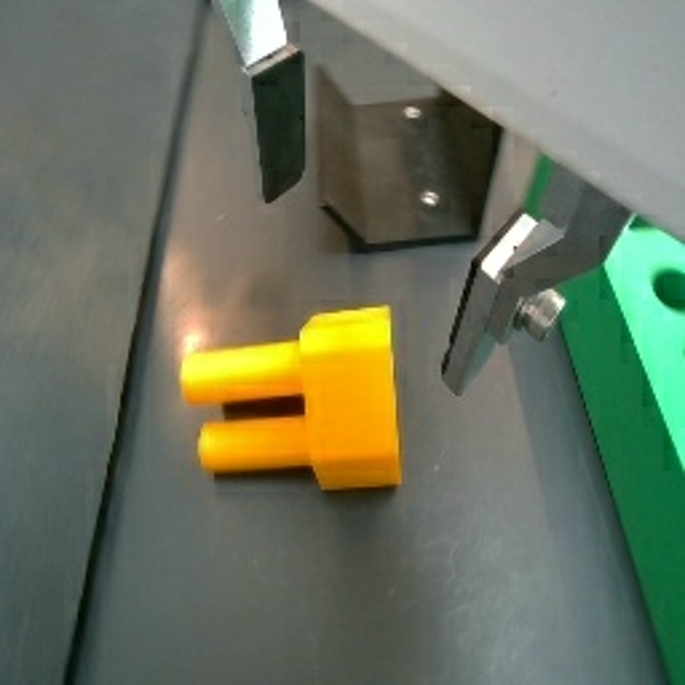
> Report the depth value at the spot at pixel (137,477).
Around 224 millimetres
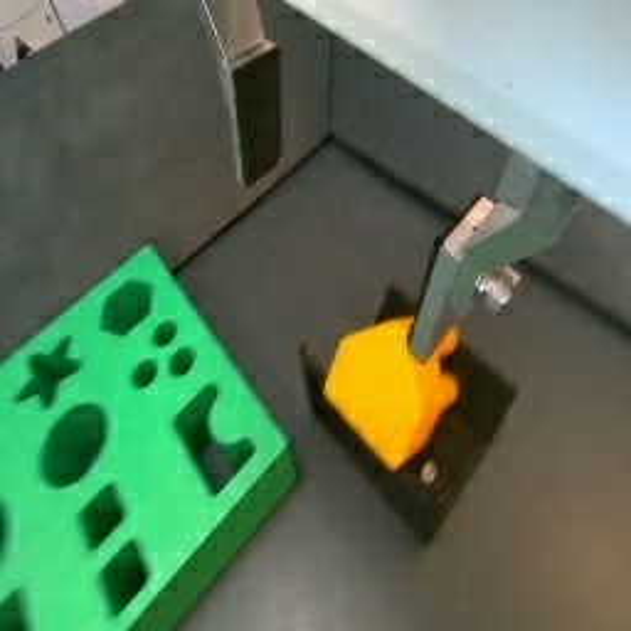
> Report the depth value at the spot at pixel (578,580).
Around 251 millimetres
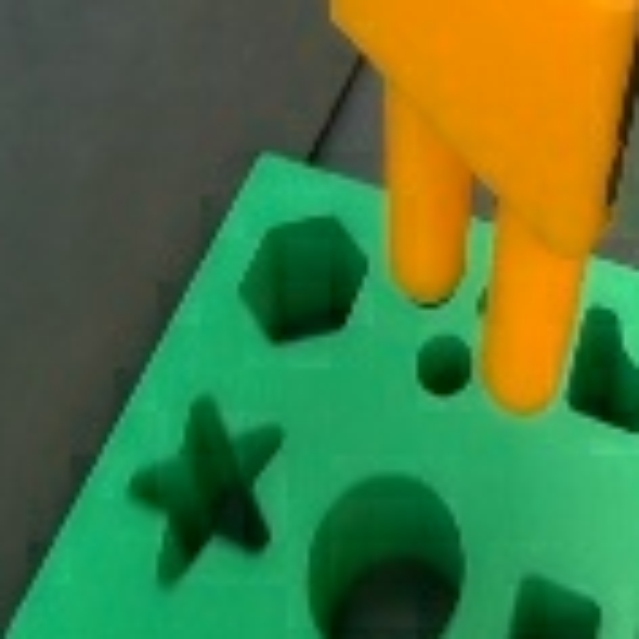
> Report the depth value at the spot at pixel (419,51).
Around 134 millimetres
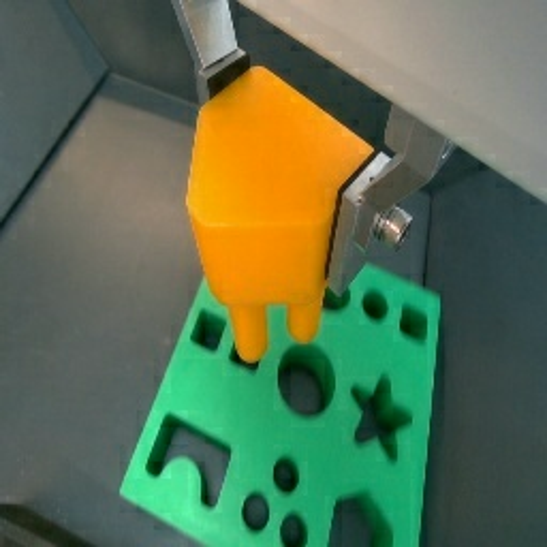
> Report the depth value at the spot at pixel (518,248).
Around 335 millimetres
